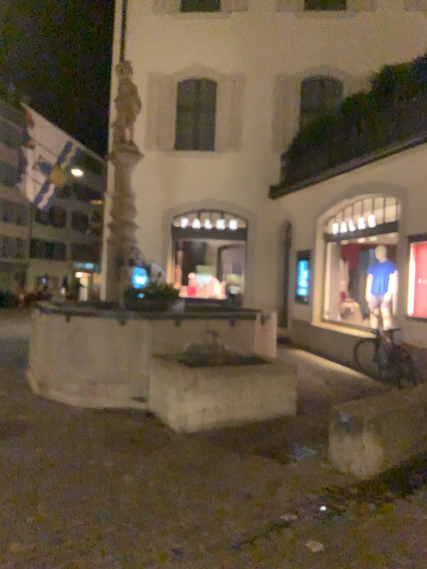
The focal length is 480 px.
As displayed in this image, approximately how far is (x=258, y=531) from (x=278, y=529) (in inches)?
5.1

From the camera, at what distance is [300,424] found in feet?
16.1

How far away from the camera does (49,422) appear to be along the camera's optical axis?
184 inches

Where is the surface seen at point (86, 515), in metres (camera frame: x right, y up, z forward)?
(-0.81, -1.54, 3.11)

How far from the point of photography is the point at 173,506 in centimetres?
324

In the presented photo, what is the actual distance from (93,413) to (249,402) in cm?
160

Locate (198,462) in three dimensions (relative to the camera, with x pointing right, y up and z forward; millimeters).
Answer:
(-122, -1530, 4000)

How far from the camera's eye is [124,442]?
4320 mm

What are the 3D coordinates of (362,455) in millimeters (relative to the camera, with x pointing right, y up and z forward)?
(1170, -1385, 3758)

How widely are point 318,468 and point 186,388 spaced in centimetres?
150

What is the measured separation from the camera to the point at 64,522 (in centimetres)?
303

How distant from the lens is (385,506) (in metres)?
3.30

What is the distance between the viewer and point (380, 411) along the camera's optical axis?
394cm

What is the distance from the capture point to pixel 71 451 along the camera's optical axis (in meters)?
4.10

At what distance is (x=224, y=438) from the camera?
455 centimetres
